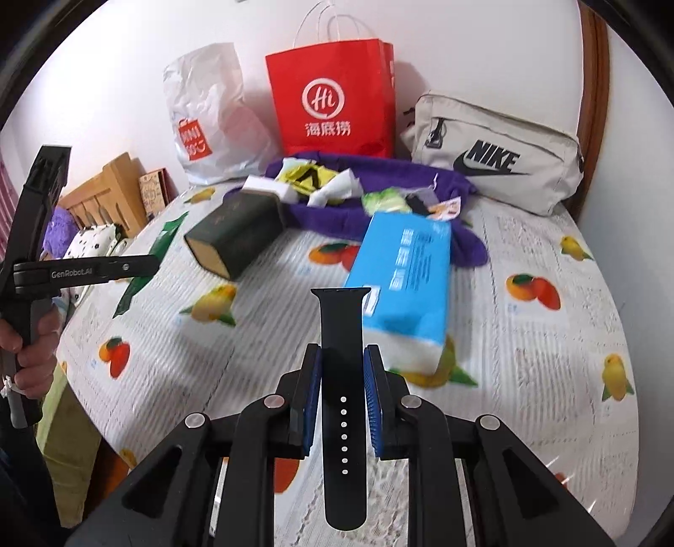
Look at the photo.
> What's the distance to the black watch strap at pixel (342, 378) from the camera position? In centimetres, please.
11.6 centimetres
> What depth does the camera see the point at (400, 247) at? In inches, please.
9.1 inches
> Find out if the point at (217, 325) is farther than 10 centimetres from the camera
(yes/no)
yes
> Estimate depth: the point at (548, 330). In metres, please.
0.217 metres
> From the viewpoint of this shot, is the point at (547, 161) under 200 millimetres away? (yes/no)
no
